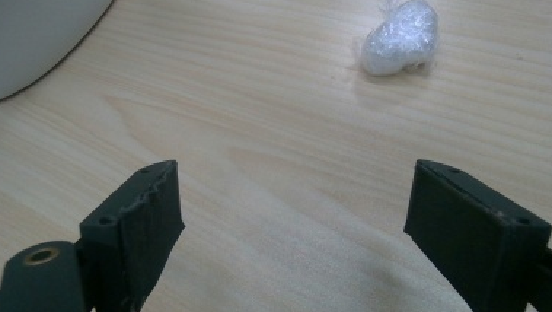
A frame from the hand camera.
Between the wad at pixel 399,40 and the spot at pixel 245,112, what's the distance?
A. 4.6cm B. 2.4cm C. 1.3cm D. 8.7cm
D.
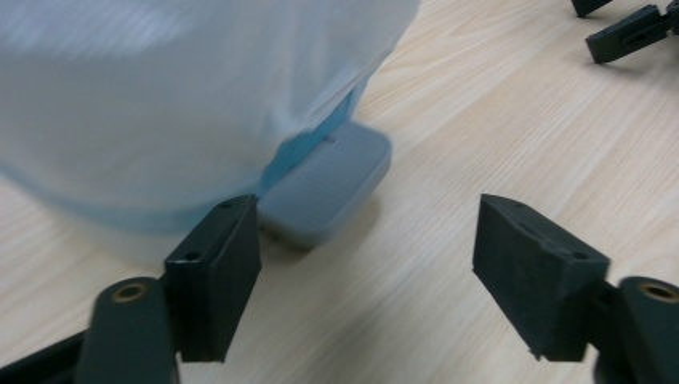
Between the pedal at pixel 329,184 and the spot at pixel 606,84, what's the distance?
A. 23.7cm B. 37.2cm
A.
